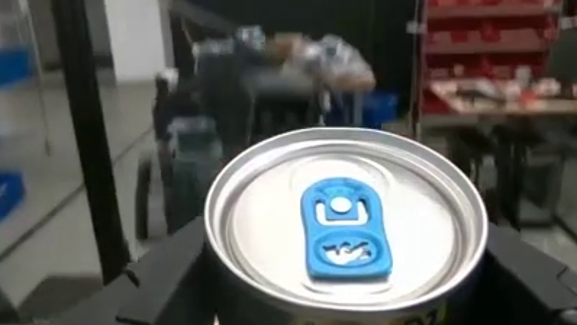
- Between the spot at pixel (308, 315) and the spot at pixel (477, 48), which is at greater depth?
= spot at pixel (477, 48)
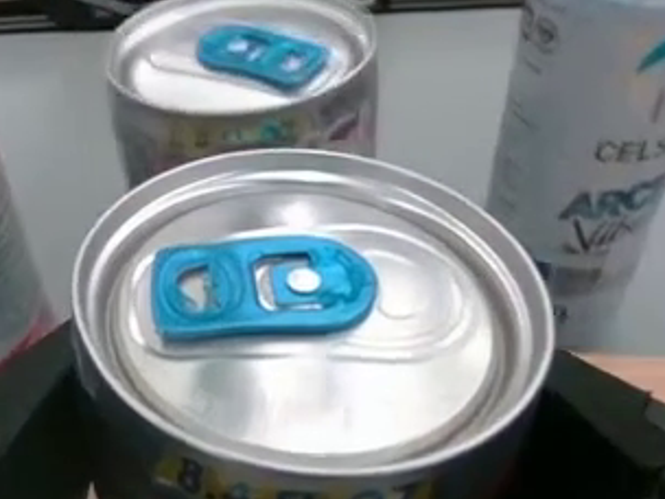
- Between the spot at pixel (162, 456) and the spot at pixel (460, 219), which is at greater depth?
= spot at pixel (460, 219)
